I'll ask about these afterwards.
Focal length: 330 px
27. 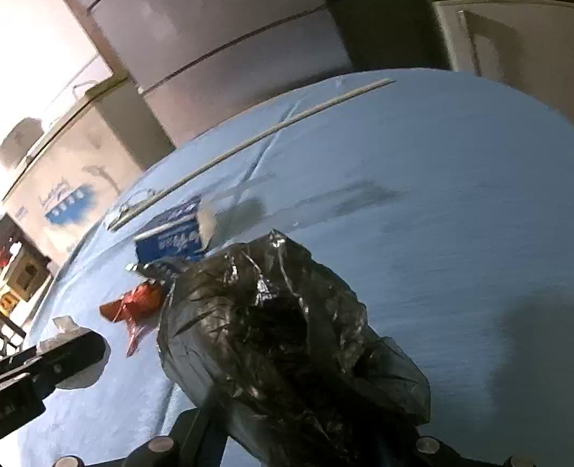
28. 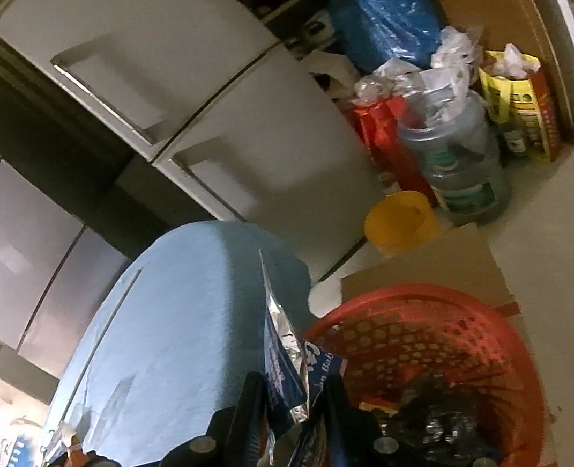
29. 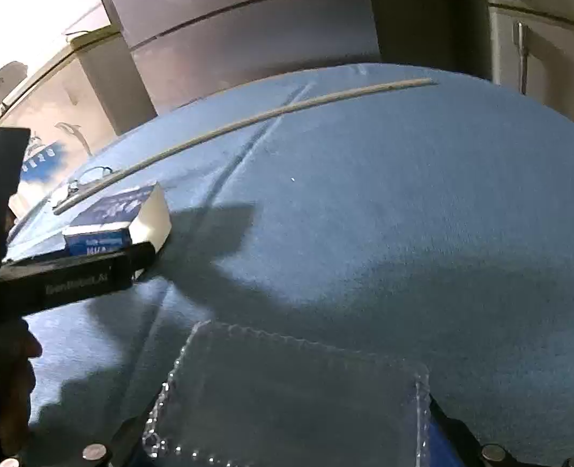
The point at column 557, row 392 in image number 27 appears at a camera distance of 12cm.
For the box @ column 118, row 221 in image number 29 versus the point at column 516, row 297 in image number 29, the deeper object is the box @ column 118, row 221 in image number 29.
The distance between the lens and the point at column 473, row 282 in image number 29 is 14cm.
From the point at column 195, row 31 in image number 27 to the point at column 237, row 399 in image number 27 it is 83cm.
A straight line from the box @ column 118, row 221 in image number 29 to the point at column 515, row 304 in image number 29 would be 24cm long.
